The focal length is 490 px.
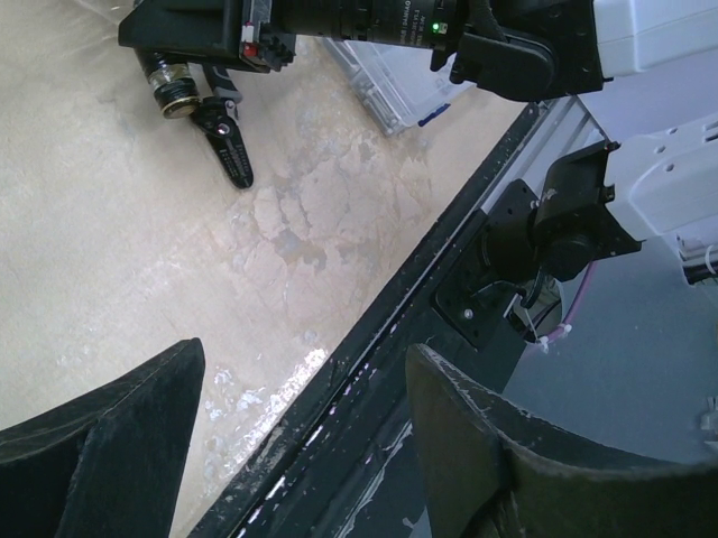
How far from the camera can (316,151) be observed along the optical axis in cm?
42.8

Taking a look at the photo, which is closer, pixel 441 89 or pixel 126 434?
pixel 126 434

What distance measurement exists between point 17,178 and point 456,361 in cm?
36.9

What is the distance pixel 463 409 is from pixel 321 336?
30.1 cm

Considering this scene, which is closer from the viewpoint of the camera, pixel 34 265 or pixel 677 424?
pixel 34 265

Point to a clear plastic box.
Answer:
(386,79)

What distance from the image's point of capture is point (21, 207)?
297 mm

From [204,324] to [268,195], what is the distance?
11.8cm

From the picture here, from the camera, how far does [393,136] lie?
47.7 centimetres

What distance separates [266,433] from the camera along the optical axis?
345 millimetres

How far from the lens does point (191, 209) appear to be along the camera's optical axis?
1.168 ft

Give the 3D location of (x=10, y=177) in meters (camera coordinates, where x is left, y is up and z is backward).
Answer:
(0.227, 0.059, -0.298)

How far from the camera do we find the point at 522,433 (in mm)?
81

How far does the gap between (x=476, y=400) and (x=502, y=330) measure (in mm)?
398

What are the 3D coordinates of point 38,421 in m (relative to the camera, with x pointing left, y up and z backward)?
(0.057, -0.027, -0.082)

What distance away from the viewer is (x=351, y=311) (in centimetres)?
40.7

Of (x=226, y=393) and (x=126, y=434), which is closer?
(x=126, y=434)

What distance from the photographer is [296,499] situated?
1.118 feet
